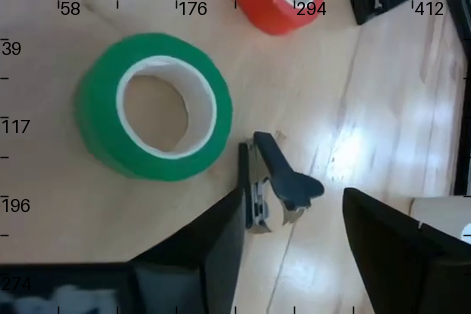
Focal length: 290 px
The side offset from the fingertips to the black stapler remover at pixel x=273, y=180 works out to 0.4 in to the left.
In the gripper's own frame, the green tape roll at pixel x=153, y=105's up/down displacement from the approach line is 1.2 in up.
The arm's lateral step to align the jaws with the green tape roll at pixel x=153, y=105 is 2.7 in to the left.
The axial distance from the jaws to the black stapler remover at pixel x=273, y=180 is 1.3 in.
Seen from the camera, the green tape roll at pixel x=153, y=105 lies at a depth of 5.3 in.
